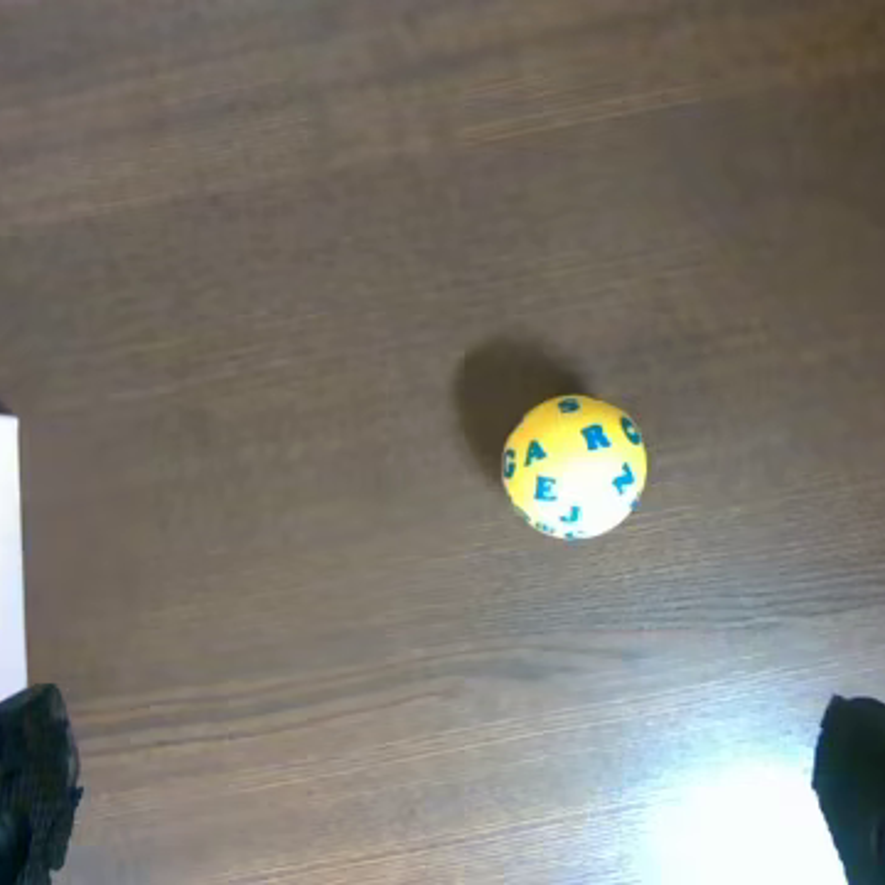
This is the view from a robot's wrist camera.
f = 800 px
**Question:** Determine whether the ball at pixel (x=576, y=465) is wider than 40 mm.
A) Yes B) No
**Answer:** A) Yes

**Question:** Camera-to-ball at pixel (x=576, y=465) range?
A) 342 mm B) 747 mm
**Answer:** A) 342 mm

